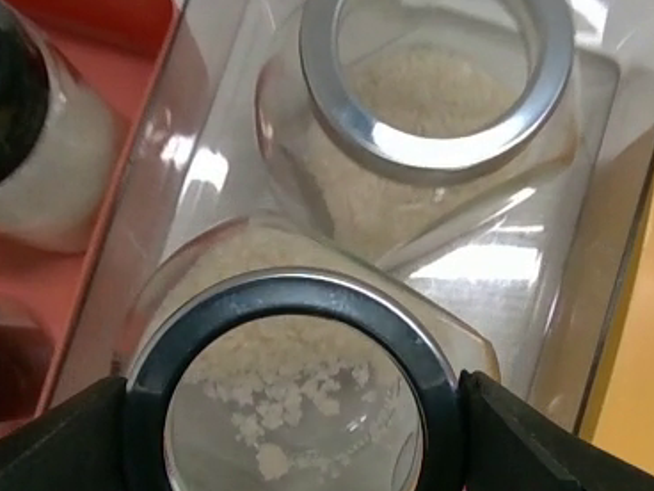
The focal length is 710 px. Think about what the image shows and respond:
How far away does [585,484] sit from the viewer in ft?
0.276

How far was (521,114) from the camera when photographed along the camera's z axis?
0.176 metres

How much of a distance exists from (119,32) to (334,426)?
19.8 centimetres

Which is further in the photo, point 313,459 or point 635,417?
point 635,417

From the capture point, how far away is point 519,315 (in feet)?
0.899

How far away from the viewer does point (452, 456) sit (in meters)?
0.141

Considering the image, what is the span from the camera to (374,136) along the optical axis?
176 mm

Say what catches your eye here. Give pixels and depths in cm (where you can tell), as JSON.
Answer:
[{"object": "silver-rimmed jar", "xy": [438, 38], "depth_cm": 29.2}, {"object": "black-rimmed jar", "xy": [283, 481], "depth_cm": 15.1}, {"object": "clear tray", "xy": [640, 27]}]

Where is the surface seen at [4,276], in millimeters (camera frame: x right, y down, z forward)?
(-129, 13, 279)

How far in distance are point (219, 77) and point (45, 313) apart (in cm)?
11.7

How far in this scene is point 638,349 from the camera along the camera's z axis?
0.887 feet

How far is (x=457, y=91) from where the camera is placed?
28.8 centimetres

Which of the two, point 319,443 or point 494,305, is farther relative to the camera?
point 494,305

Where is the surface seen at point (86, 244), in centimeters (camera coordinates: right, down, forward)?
(-9.1, 0.0, 26.5)

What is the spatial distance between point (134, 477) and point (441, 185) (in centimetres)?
10.5

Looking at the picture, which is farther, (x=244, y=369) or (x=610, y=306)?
(x=610, y=306)

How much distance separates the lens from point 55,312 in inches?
10.87

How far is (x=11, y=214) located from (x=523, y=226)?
18.6 centimetres
